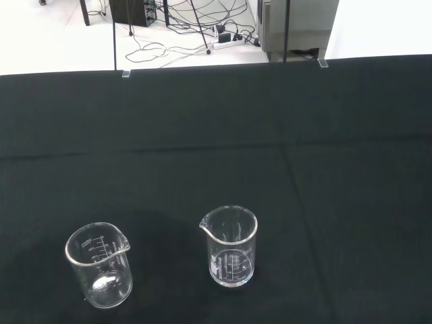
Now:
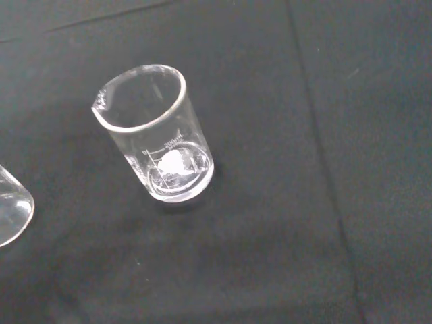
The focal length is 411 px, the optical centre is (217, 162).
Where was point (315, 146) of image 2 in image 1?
[314, 260]
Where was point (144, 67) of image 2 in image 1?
[232, 206]
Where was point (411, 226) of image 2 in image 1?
[370, 312]
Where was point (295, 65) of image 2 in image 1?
[297, 205]
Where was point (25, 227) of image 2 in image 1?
[127, 296]
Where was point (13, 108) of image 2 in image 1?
[100, 209]
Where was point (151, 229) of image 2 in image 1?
[217, 303]
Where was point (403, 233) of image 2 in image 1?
[366, 315]
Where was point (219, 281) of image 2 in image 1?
out of view
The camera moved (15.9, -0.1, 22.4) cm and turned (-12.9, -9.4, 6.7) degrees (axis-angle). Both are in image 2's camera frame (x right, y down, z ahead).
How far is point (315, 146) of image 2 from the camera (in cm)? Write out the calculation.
In image 1: (314, 260)
Lens distortion: small
With the camera's turn undone = (314, 260) rotated by (12.9, 9.4, -6.7) degrees = (391, 152)
Disparity in x = 391 − 315 = 76 px
Pixels from centre = 391 − 217 = 174 px
Depth = (focal length × move right − pixels from centre × move ahead) ÷ disparity = (411 × 15.9 − 174 × 22.4) ÷ 76 = (6534.9 − 3897.6) ÷ 76 = 2637.3 ÷ 76 = 34.7 cm
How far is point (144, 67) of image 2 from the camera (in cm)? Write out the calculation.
In image 1: (232, 206)
Lens distortion: small
With the camera's turn undone = (232, 206) rotated by (12.9, 9.4, -6.7) degrees = (300, 107)
Disparity in x = 300 − 144 = 156 px
Pixels from centre = 300 − 217 = 83 px
Depth = (focal length × move right − pixels from centre × move ahead) ÷ disparity = (411 × 15.9 − 83 × 22.4) ÷ 156 = (6534.9 − 1859.2) ÷ 156 = 4675.7 ÷ 156 = 30.0 cm
